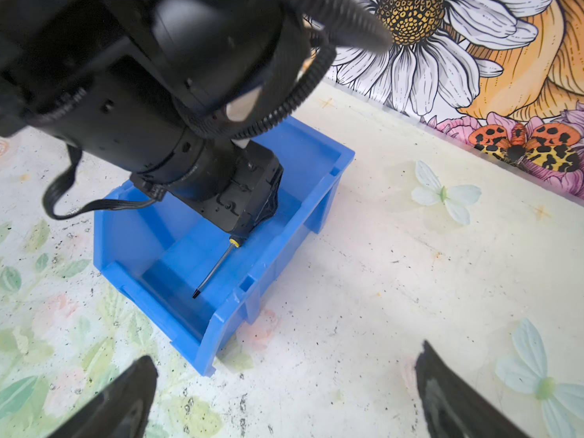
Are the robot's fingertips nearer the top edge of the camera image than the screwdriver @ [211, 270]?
no
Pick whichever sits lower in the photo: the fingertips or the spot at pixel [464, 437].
the spot at pixel [464, 437]
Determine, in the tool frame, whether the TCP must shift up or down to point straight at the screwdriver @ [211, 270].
down
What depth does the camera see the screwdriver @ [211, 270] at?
roughly 0.318 m
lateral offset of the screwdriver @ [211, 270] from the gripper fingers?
0.087 m left
